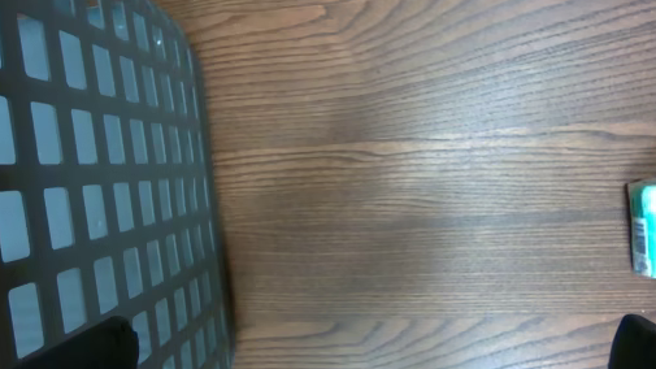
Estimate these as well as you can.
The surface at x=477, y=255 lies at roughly three hundred fifty-six millimetres from the camera.
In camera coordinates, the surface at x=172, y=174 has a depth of two hundred eighty-seven millimetres.
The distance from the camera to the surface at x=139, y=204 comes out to two hundred forty-one millimetres.
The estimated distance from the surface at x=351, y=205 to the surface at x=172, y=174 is one hundred fifty-three millimetres.
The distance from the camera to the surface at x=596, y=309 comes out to three hundred thirty-nine millimetres.
